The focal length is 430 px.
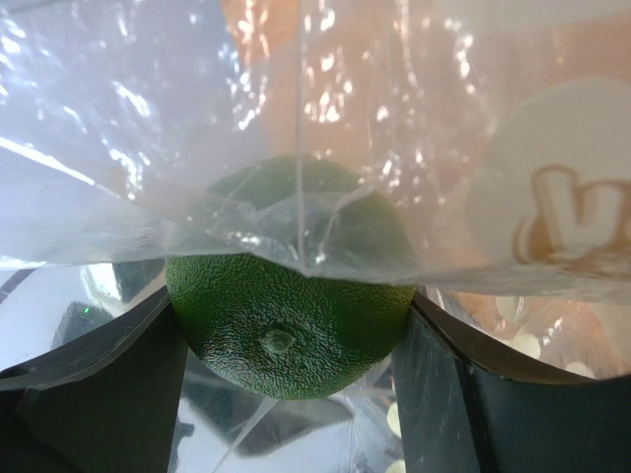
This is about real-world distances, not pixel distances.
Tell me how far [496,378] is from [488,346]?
0.079ft

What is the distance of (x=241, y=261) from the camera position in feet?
0.333

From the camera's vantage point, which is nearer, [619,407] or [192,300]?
[619,407]

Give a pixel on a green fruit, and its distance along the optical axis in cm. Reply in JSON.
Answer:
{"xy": [287, 316], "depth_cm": 10.7}

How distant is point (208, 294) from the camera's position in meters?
0.106

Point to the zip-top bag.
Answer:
(99, 129)

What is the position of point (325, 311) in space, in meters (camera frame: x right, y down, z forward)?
(0.002, 0.019, 0.106)

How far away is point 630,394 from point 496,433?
0.082ft

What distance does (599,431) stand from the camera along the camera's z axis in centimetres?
4.8

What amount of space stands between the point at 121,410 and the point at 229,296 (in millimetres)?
36

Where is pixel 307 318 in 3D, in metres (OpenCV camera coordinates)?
(-0.002, 0.021, 0.107)

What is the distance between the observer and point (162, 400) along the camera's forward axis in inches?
4.14

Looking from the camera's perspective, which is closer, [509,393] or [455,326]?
[509,393]

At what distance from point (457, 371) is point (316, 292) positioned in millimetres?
39

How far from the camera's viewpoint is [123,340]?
0.087m

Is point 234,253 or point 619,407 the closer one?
point 619,407

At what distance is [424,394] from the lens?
96mm

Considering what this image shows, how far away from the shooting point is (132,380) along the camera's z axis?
0.085m

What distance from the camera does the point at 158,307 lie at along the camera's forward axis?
0.358ft
